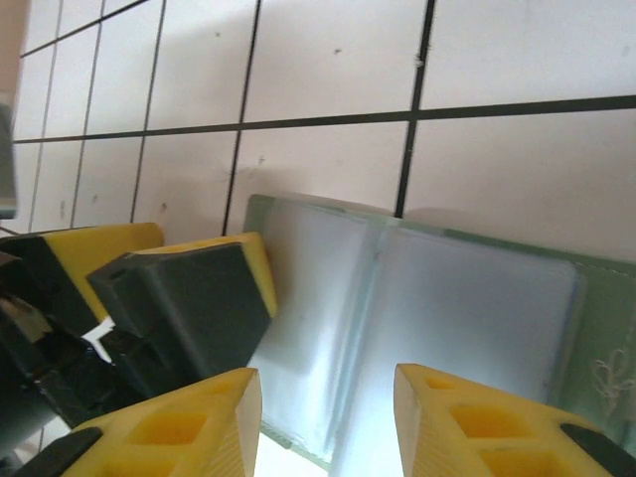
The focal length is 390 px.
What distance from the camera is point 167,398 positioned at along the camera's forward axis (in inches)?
2.91

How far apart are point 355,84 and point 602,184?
10.0 centimetres

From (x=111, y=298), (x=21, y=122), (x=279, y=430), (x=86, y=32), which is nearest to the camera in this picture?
(x=111, y=298)

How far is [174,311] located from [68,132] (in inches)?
12.45

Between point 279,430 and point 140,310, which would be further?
point 279,430

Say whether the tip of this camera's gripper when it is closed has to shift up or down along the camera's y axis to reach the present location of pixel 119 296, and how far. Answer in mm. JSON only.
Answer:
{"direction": "up", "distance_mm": 19}

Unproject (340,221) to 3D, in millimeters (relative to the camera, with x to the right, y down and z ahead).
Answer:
(10, -9, 166)

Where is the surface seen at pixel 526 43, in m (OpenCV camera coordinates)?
(0.068, -0.065, 0.127)

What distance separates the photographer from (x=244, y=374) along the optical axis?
0.279 feet

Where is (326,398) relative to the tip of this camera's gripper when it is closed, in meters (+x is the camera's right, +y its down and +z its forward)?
(0.002, 0.029, 0.066)

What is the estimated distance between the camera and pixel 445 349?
132 millimetres

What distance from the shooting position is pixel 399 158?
152 millimetres

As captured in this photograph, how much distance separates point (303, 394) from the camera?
166 millimetres

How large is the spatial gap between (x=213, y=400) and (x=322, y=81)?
0.148 meters

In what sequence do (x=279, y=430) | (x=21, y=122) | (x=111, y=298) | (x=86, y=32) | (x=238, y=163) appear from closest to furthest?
1. (x=111, y=298)
2. (x=279, y=430)
3. (x=238, y=163)
4. (x=86, y=32)
5. (x=21, y=122)

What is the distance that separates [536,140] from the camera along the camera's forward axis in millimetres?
123

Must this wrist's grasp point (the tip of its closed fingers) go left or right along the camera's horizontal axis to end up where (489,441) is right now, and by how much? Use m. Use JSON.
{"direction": "right", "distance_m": 0.024}

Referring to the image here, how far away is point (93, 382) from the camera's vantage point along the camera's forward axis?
0.414 feet

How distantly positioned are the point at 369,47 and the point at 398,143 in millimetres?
46

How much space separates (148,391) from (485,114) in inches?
5.63

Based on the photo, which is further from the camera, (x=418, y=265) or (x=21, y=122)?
(x=21, y=122)

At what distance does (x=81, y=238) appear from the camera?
0.210 meters

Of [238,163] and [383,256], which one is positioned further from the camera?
[238,163]

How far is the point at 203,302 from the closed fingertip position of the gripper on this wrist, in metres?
0.058

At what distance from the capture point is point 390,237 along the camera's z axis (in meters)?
0.148

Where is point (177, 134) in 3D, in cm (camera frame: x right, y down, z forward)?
(-8.8, -6.8, 24.5)

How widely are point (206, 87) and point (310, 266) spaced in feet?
0.435
